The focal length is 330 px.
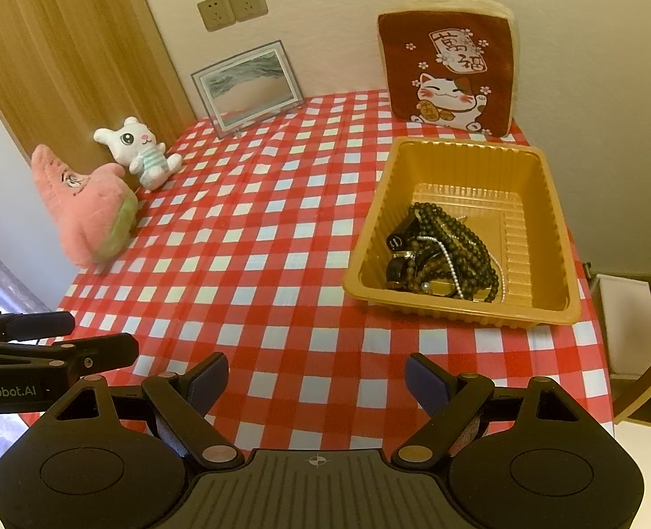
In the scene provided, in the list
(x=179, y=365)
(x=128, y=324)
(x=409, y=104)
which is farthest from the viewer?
(x=409, y=104)

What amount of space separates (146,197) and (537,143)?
98.2cm

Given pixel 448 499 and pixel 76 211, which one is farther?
pixel 76 211

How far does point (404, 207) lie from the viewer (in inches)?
16.01

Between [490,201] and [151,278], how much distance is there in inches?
19.65

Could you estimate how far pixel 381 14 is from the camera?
1.452ft

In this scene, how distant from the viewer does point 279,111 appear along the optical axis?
71.6 centimetres

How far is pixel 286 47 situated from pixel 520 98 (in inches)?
23.32

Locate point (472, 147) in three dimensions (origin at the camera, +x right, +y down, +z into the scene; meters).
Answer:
(0.195, -0.156, 0.391)

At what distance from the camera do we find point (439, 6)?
0.393 metres

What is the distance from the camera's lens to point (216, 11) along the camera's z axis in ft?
1.987

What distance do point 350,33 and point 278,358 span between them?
0.704 m

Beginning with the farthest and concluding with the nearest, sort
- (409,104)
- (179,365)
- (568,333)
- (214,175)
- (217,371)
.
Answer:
(214,175)
(409,104)
(179,365)
(568,333)
(217,371)

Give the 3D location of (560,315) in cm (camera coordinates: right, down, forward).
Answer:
(19.2, 4.0, 22.0)

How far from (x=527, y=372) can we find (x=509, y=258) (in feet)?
0.456

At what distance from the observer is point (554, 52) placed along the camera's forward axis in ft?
1.714

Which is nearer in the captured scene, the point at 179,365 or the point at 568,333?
the point at 568,333

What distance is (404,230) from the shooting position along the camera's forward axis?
0.356 metres

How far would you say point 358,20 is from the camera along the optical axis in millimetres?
597

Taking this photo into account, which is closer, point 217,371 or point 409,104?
point 217,371

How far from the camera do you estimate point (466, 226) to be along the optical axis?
1.232 feet

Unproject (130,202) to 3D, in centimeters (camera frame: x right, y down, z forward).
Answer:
(-34.8, -11.5, 51.5)

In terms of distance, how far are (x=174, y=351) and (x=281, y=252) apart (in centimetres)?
18.5
